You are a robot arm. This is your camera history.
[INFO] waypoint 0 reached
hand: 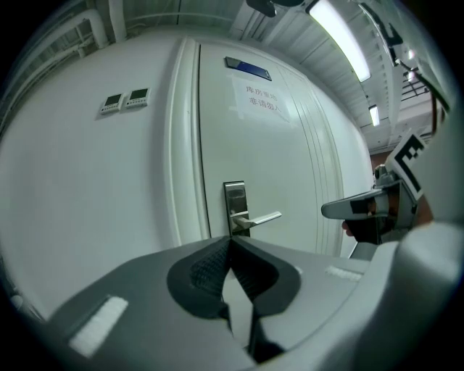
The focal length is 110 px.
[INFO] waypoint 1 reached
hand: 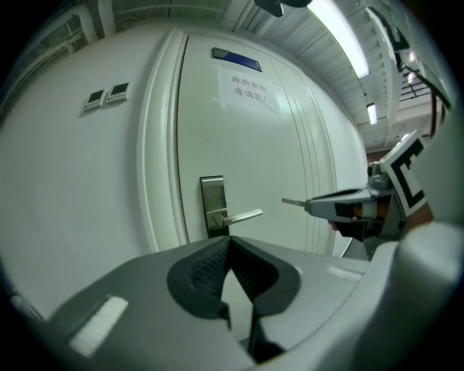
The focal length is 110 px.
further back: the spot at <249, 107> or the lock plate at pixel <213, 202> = The spot at <249, 107>.
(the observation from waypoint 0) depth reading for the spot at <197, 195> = 30 centimeters.
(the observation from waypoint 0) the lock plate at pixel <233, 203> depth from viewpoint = 32 centimeters.
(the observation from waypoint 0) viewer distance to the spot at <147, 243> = 24 centimeters.
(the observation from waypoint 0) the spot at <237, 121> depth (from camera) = 36 centimeters.
